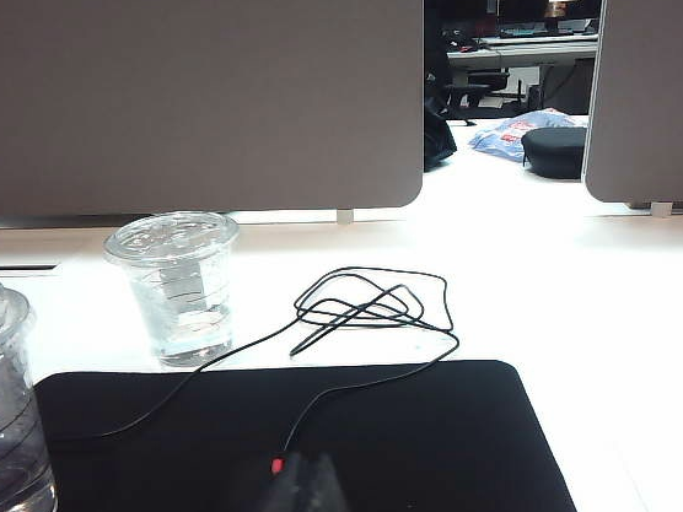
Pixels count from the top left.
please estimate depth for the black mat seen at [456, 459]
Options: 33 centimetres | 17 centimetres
33 centimetres
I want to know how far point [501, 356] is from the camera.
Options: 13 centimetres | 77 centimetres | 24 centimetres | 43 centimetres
43 centimetres
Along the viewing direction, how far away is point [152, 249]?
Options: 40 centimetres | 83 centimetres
40 centimetres
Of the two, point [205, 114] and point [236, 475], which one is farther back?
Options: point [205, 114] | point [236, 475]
point [205, 114]
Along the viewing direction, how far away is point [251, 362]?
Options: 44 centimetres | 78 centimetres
44 centimetres
